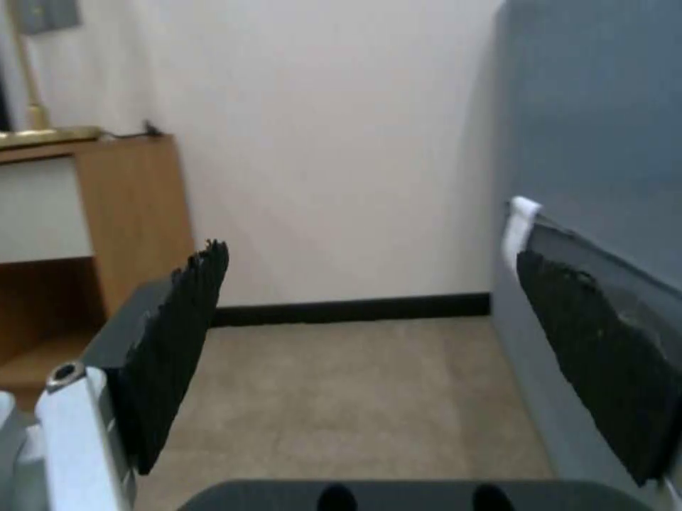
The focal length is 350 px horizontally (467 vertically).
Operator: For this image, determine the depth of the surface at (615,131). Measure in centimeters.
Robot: 64.1 centimeters
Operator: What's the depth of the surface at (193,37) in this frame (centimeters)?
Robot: 89.8 centimeters
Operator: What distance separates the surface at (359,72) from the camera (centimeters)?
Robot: 85.7 centimeters
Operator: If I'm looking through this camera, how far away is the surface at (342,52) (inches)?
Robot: 33.6 inches
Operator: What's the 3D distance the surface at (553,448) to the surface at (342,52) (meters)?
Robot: 0.748 meters
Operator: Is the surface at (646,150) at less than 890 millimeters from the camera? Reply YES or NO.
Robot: YES
